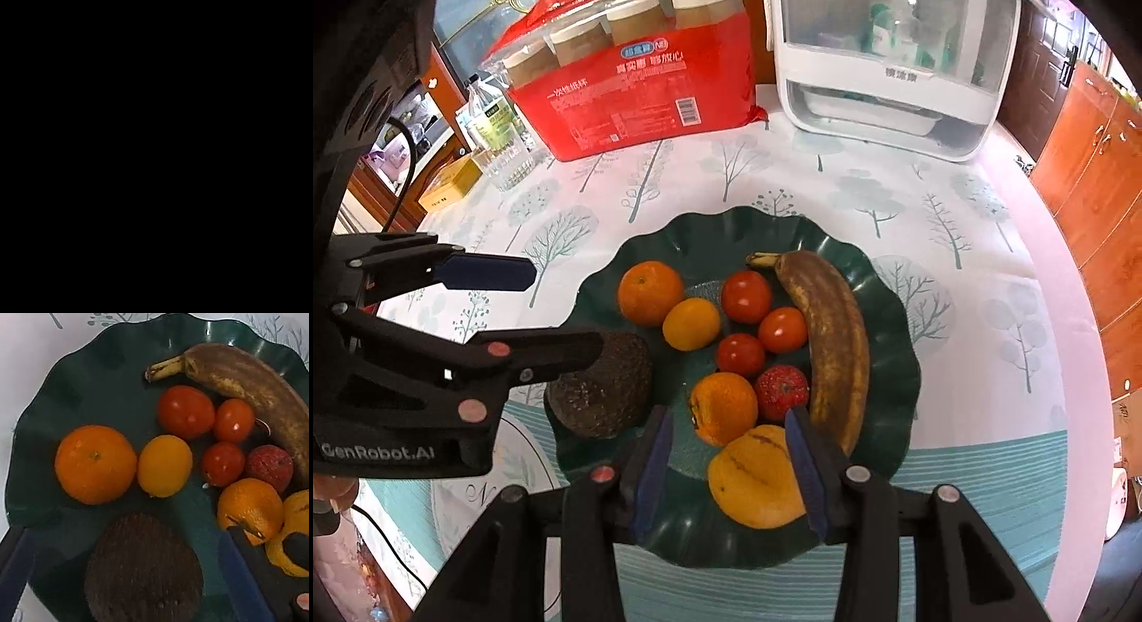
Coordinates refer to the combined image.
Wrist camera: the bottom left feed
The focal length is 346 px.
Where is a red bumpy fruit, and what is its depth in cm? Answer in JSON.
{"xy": [270, 466], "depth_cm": 19.8}
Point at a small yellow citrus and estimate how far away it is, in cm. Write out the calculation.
Pixel: (164, 466)
Opposite edges: (149, 495), (178, 438)
Apparent size = sqrt((178 - 149)**2 + (495 - 438)**2) = 64 px
Real size ~ 3.7 cm
Distance from the camera = focal length * real size / apparent size = 346 * 3.7 / 64 = 20.0 cm
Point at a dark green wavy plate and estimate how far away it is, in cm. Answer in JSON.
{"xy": [68, 379], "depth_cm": 21.9}
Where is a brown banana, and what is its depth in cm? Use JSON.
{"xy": [270, 407], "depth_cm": 20.9}
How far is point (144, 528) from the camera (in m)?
0.168
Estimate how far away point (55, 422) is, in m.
0.212
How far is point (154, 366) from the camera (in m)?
0.234
